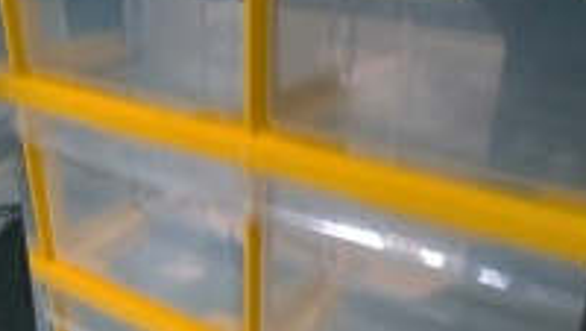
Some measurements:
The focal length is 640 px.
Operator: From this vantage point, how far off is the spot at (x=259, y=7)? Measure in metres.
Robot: Approximately 0.198 m
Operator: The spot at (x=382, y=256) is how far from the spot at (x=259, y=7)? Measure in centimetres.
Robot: Approximately 8.8 cm
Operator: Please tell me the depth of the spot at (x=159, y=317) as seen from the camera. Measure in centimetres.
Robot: Approximately 27.2 cm
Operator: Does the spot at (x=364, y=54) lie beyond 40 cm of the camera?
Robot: No
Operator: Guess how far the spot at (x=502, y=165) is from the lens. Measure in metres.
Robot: Approximately 0.182 m
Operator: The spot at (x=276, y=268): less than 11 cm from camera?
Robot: No
